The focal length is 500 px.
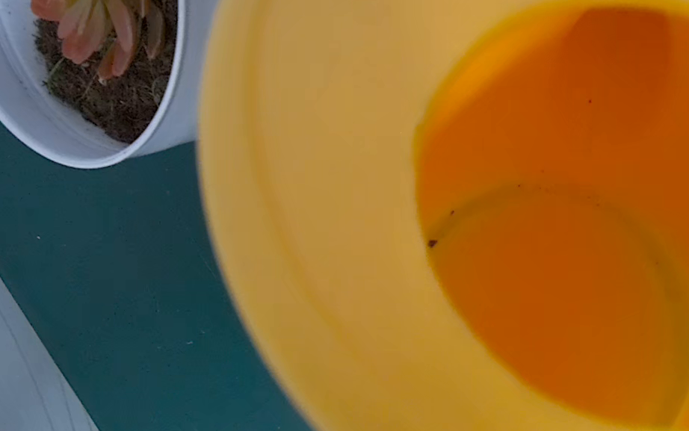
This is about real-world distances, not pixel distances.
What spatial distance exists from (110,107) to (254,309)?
21.1 centimetres

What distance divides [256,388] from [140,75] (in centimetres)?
22.4

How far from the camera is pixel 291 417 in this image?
0.366 m

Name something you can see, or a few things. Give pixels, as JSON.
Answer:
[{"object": "yellow watering can", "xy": [647, 213]}]

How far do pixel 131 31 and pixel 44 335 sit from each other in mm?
384

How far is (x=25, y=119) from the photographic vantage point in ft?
0.802

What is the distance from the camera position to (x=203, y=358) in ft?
1.324

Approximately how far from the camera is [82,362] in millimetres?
490

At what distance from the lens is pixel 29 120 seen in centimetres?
24.6

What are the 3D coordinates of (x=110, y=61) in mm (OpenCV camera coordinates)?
(-88, -55, 232)

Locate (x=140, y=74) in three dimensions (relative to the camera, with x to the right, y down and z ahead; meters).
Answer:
(-0.078, -0.052, 0.232)

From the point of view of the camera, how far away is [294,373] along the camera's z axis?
58 mm

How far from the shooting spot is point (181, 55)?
18.3cm

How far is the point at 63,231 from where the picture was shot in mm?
464
